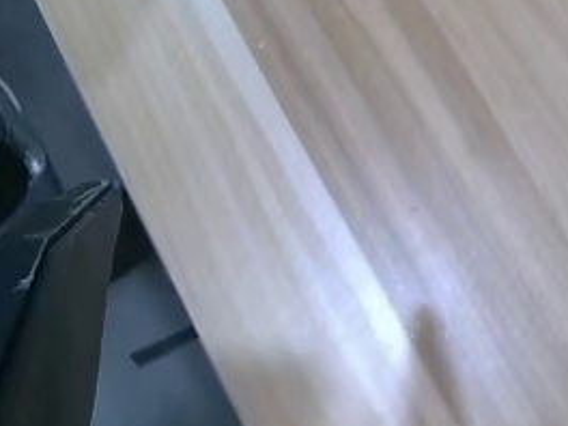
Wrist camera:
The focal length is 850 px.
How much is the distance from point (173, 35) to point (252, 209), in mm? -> around 62 mm
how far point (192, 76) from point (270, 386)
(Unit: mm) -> around 97 mm
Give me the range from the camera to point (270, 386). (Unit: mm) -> around 247 mm
